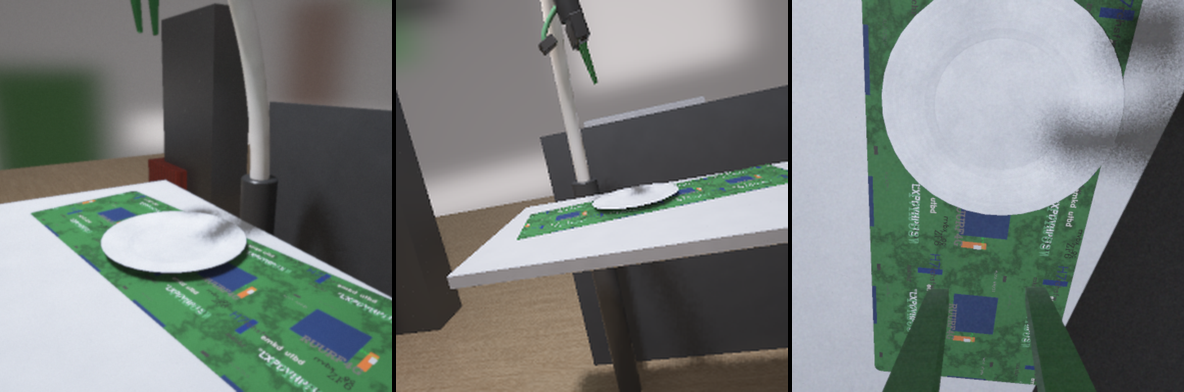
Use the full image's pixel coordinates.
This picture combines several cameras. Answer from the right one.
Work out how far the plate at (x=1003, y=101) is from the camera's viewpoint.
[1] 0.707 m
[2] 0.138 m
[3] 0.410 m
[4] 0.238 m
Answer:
[3]
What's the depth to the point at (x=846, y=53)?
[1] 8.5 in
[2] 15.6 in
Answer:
[2]
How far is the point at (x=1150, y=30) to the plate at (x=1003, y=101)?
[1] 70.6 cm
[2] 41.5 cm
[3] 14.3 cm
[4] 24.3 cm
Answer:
[3]
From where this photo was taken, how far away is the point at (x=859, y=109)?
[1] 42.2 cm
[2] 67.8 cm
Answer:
[1]
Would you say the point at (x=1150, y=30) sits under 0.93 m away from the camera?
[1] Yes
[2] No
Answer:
[1]
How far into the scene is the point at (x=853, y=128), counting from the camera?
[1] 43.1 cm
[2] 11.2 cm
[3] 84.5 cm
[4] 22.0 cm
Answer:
[1]
